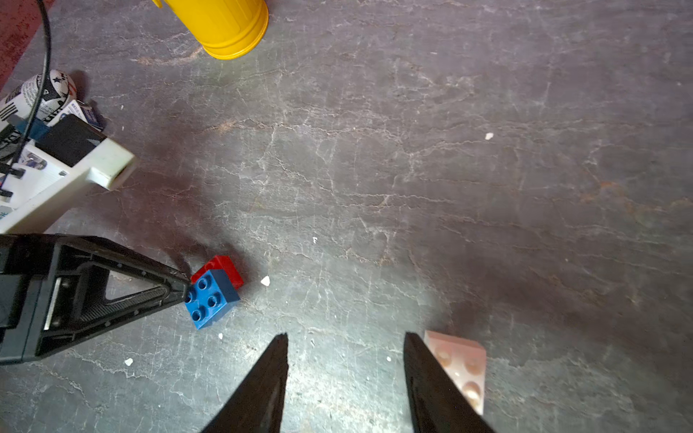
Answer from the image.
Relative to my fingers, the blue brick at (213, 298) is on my left.
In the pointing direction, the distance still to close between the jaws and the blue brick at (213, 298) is 8.3cm.
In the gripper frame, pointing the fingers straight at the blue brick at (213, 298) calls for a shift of 10.5cm left and 5.7cm down.
